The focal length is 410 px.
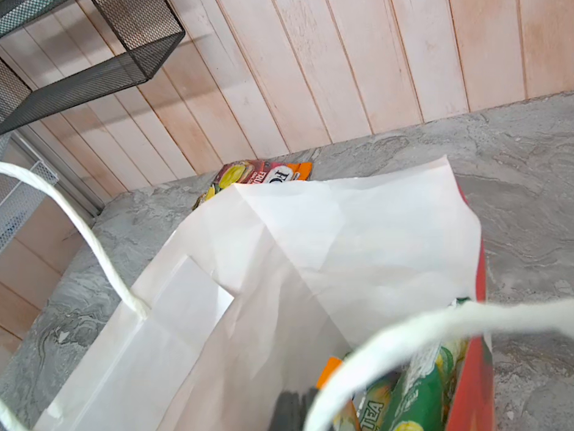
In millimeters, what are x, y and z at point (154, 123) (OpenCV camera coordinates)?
(-237, -155, 726)

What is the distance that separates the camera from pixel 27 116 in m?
0.582

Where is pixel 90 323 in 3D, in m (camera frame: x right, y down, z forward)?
(-0.303, 0.152, 0.658)

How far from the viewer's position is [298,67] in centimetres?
58.3

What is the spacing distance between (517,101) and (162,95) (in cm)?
54.4

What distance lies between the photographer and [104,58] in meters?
0.648

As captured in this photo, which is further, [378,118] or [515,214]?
[378,118]

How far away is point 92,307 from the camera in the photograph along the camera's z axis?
0.680m

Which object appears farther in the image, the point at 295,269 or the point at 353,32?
the point at 353,32

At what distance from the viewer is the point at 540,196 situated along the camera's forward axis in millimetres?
441

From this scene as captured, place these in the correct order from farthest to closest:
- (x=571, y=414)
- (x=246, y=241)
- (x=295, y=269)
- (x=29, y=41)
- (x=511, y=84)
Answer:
(x=29, y=41)
(x=511, y=84)
(x=571, y=414)
(x=295, y=269)
(x=246, y=241)

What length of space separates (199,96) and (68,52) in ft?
0.720

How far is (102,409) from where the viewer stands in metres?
0.209

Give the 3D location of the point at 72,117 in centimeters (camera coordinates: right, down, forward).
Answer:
(-39.7, -17.3, 76.1)

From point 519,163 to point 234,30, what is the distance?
41.0 cm

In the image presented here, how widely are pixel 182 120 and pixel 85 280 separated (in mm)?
312

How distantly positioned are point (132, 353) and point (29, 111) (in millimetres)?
517

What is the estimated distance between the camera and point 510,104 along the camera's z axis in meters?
0.540

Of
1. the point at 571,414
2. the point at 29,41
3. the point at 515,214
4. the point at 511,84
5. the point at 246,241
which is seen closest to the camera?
the point at 246,241

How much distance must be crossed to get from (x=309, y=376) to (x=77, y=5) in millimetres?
592

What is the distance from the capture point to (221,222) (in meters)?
0.235

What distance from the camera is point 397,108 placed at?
591 mm

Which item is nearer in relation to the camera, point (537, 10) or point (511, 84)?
point (537, 10)
